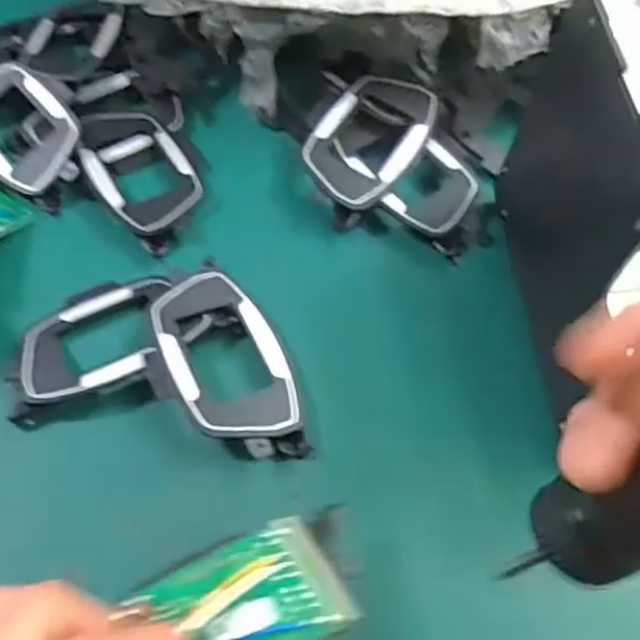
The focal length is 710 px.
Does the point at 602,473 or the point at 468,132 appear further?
the point at 468,132

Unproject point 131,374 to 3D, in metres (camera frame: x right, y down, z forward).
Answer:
(-0.095, 0.028, 0.351)

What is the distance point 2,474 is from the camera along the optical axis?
340 mm

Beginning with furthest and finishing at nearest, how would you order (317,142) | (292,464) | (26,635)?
(317,142)
(292,464)
(26,635)

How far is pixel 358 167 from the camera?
1.424 feet

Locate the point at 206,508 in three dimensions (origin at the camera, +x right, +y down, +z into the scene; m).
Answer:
(-0.057, 0.095, 0.351)

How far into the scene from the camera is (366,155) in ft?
1.451

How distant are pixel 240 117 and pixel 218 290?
14.8cm

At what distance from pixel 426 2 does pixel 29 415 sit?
12.47 inches

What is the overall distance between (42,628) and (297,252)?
0.248 m

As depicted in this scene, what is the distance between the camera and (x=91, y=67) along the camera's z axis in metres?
0.462

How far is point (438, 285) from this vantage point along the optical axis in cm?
39.5

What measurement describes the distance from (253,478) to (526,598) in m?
0.136

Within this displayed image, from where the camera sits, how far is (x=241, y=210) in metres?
0.433

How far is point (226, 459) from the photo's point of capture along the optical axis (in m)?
0.352

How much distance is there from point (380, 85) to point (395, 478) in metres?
0.253

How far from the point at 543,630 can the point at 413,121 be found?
0.962 ft

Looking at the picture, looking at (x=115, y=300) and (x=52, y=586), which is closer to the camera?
(x=52, y=586)

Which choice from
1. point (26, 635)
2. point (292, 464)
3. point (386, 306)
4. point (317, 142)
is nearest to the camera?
point (26, 635)

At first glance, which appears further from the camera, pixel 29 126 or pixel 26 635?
pixel 29 126

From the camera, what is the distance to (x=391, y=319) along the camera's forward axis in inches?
14.98

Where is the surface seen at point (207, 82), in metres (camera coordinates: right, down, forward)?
(-0.075, -0.157, 0.473)

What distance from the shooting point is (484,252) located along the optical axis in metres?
0.423
